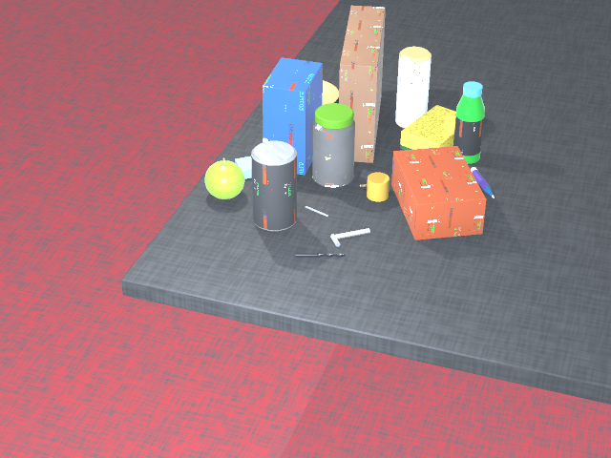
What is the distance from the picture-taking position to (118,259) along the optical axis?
2857 mm

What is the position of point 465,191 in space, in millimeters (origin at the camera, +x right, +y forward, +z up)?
(235, 1736, 55)

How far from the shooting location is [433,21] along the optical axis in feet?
7.771

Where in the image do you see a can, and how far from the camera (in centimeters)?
[274,185], 170.8 centimeters

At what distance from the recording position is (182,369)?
2.528m

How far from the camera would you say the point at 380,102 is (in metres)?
2.081

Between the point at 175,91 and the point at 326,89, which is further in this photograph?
the point at 175,91

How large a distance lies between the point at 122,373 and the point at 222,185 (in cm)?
85.5

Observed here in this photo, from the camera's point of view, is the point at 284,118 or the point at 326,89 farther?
the point at 326,89

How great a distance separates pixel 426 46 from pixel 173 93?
142.0cm

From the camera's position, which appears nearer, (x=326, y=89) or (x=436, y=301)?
(x=436, y=301)

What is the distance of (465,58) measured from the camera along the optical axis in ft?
7.327

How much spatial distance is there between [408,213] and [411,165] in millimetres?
77

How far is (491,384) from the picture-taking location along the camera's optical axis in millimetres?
2497

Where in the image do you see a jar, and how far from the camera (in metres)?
[333,145], 1.806 metres

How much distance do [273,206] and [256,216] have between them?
0.129 feet

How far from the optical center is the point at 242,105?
3.492 metres

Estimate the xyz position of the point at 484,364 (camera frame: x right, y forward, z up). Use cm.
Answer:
(23.1, 153.0, -17.6)

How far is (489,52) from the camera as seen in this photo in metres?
2.254
